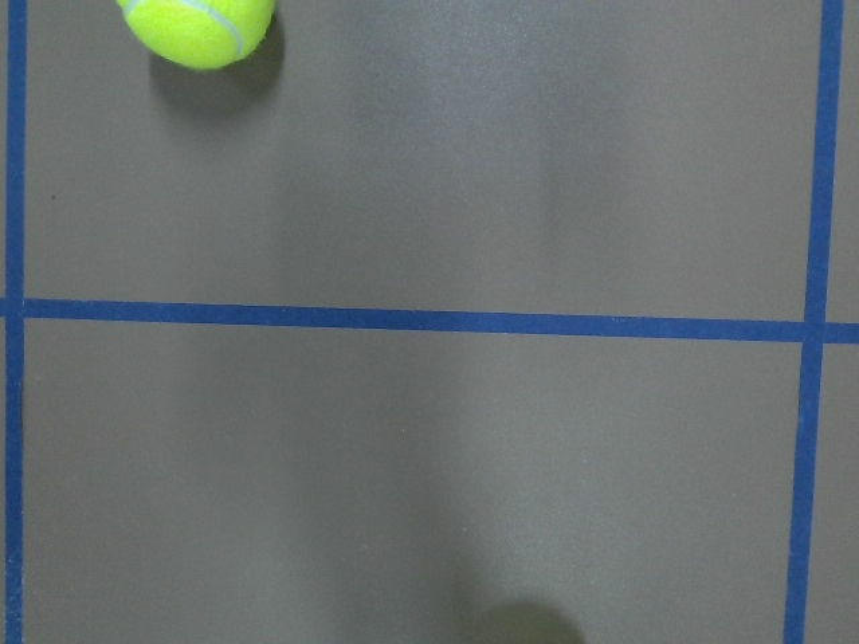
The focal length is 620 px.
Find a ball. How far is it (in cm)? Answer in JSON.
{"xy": [201, 34], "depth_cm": 26.3}
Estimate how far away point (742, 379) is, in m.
0.306
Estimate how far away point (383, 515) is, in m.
0.319
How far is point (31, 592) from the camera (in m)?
0.332
